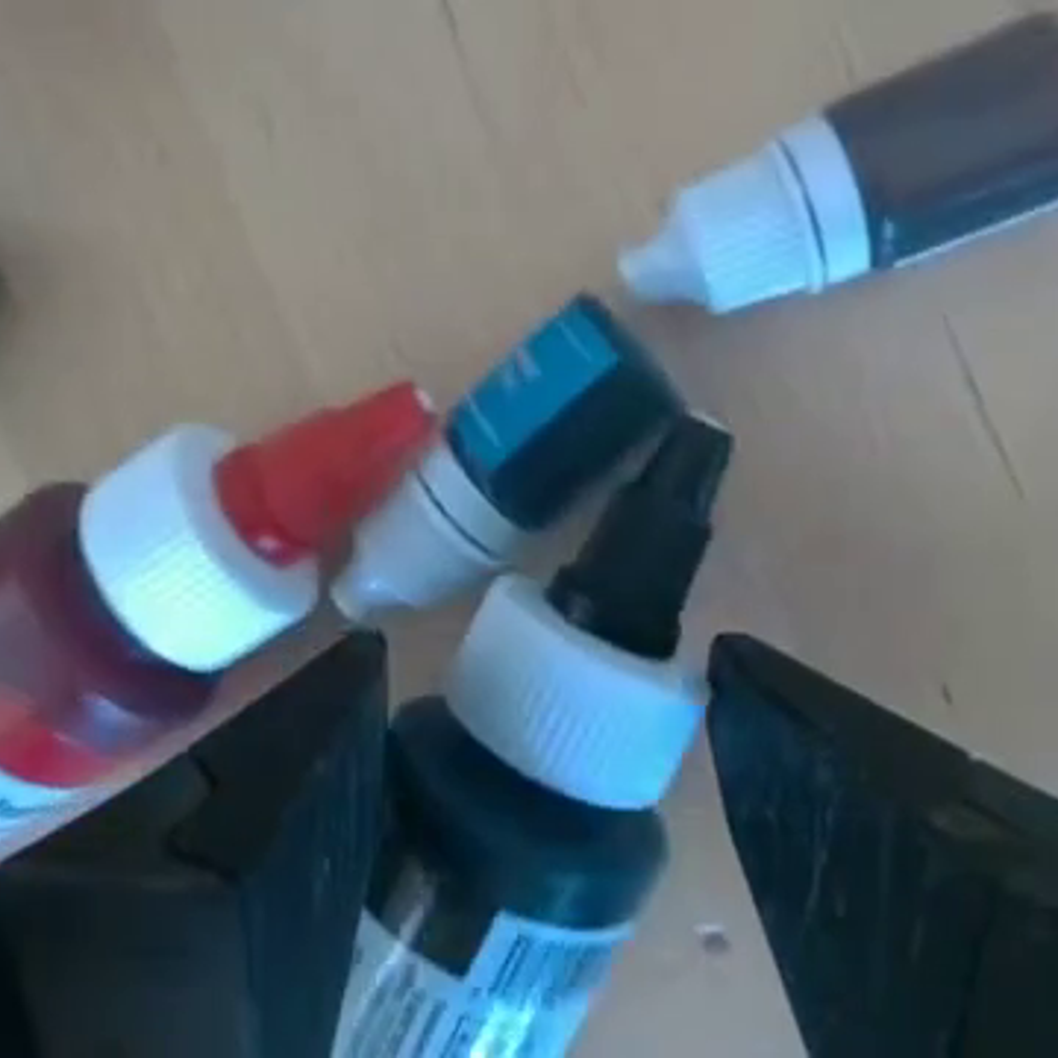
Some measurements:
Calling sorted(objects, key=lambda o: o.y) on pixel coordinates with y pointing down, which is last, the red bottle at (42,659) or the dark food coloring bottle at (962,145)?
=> The red bottle
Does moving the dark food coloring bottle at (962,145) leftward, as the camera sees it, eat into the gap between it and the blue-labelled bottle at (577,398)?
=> Yes
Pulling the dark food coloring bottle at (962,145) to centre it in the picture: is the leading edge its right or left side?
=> Left
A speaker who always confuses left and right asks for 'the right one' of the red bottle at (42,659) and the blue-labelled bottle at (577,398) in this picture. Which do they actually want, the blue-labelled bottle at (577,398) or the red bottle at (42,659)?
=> The red bottle
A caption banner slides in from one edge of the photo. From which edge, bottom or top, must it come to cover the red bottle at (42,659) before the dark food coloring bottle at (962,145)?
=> Bottom
